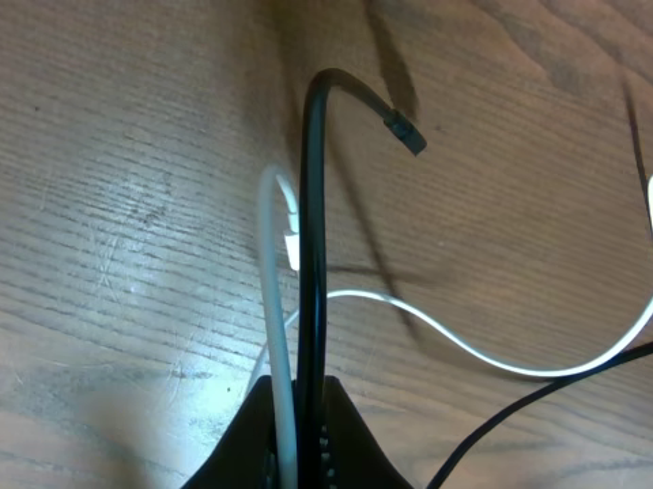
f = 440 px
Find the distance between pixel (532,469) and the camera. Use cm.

28.7 cm, roughly.

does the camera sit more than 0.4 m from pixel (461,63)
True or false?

False.

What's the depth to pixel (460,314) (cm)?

Around 23.4 cm.

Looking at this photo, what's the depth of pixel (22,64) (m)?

0.158 m from the camera.

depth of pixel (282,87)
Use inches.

Roughly 7.0 in.

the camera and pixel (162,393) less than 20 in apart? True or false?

True.

